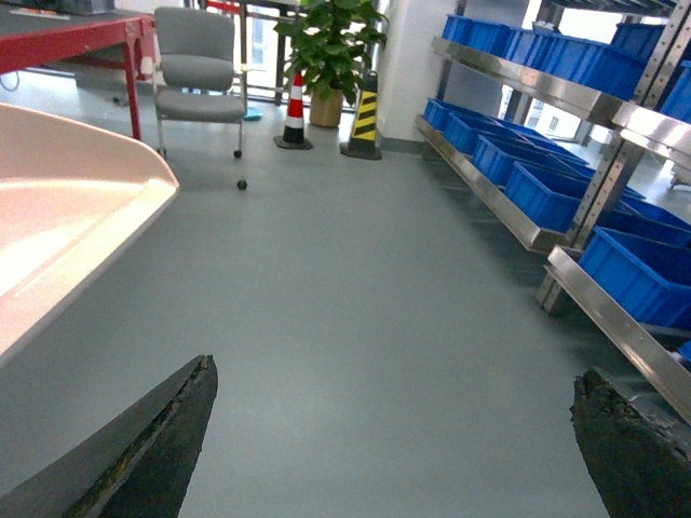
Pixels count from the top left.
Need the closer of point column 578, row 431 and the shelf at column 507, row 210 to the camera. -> point column 578, row 431
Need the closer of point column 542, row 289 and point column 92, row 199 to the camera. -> point column 92, row 199
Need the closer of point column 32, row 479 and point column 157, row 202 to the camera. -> point column 32, row 479
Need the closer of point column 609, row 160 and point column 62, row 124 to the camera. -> point column 62, row 124
